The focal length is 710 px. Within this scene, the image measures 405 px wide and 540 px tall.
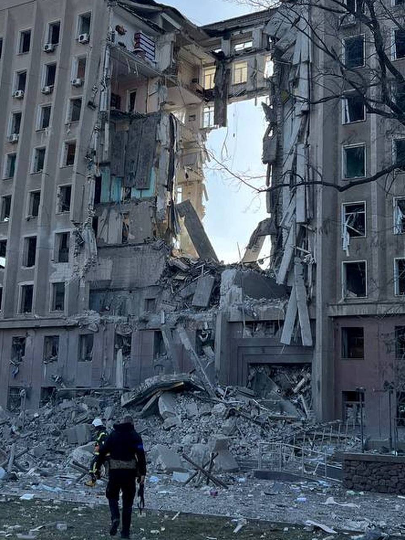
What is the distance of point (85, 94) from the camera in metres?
39.7

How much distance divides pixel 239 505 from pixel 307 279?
16888 millimetres

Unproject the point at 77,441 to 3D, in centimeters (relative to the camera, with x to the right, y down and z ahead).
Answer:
(-459, 633, 2597)

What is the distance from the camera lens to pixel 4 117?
139ft

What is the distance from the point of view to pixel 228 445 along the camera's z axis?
827 inches

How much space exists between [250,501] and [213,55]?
35114 mm

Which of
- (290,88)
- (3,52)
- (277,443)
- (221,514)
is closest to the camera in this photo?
(221,514)

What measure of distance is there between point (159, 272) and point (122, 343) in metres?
4.57

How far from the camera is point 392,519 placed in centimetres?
1315

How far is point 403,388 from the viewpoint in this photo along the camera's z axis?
2722 cm

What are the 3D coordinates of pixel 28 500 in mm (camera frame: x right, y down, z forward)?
(-3718, 4926, 15070)

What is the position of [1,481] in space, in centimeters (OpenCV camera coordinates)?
(-530, 560, 1862)

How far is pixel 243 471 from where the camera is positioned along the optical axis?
67.7 feet

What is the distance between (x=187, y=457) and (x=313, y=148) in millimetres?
17284

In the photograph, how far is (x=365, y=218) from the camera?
1181 inches

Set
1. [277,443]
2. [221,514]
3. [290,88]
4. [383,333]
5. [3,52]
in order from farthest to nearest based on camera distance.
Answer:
1. [3,52]
2. [290,88]
3. [383,333]
4. [277,443]
5. [221,514]

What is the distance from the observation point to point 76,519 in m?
12.4

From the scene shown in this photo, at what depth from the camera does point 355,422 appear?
92.4 ft

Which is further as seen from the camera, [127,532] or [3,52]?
[3,52]

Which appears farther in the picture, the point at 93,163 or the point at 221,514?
the point at 93,163

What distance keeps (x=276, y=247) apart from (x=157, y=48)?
15.8m

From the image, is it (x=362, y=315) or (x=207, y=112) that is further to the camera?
(x=207, y=112)

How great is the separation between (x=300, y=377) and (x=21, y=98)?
24.2 metres
